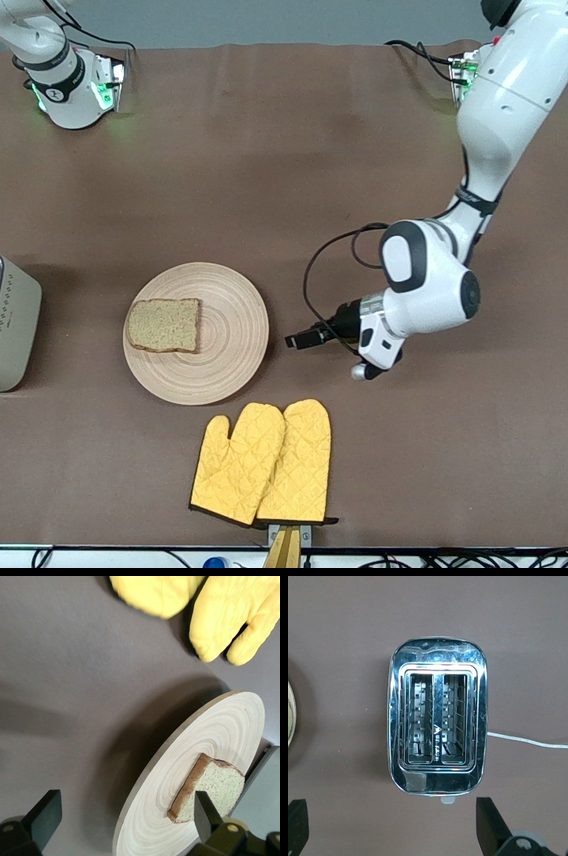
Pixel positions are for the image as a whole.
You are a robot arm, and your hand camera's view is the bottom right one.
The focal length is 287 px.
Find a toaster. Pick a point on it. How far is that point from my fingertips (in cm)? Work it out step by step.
Where the fingertips would meet: pixel (392, 803), depth ≈ 16.4 cm
Toaster: pixel (438, 714), depth ≈ 44.0 cm
Forward = object depth − fingertip depth = 44.0 − 16.4 = 27.6 cm
Right of the fingertips ≈ 5.4 cm
Down from the fingertips ≈ -3.6 cm
Distance = √(forward² + right² + down²) = √(27.6² + 5.4² + (-3.6)²) = 28.4 cm
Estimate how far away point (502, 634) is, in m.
0.611
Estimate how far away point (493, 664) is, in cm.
61.3
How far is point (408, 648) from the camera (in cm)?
43.6
